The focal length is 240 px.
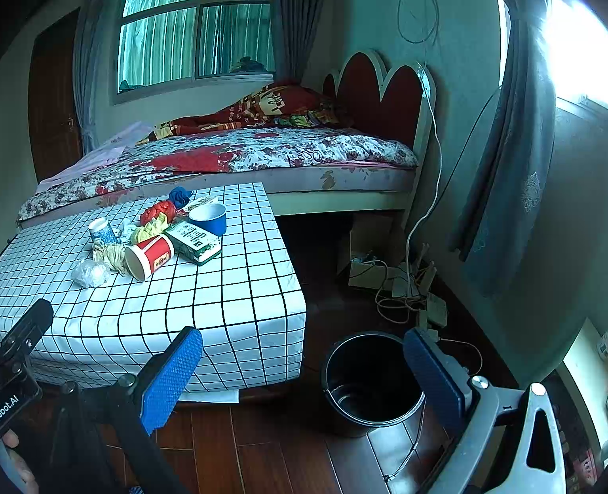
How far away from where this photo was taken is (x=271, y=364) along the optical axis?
0.420m

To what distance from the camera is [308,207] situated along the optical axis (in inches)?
37.54

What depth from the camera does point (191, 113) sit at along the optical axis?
1.731 meters

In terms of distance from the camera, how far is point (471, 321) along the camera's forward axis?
2.514ft

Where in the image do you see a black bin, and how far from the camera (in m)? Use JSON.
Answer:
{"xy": [373, 383], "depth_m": 0.597}

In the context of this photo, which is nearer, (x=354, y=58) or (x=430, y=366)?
(x=430, y=366)

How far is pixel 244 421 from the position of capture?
20.84 inches

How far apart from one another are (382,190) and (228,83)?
172.6 cm

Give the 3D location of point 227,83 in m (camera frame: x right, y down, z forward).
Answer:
(-0.663, -1.458, 1.717)

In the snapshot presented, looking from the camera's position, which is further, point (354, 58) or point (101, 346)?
point (354, 58)

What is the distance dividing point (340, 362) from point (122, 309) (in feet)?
1.643

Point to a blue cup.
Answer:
(209, 218)

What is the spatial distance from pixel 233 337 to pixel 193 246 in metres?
0.173

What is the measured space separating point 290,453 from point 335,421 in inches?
6.53

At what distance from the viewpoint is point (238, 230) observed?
1.668 feet

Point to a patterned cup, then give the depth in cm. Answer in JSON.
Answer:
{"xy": [102, 230], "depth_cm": 37.8}

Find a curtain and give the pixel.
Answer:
(510, 177)

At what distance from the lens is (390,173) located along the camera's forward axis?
3.134ft

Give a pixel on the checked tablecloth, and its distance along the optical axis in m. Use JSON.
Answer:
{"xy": [228, 300], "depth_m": 0.344}

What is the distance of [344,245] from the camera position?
1.120 metres

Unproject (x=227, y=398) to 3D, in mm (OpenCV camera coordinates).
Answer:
(-191, 372, 496)

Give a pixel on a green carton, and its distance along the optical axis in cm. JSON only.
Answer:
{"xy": [195, 240], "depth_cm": 41.0}
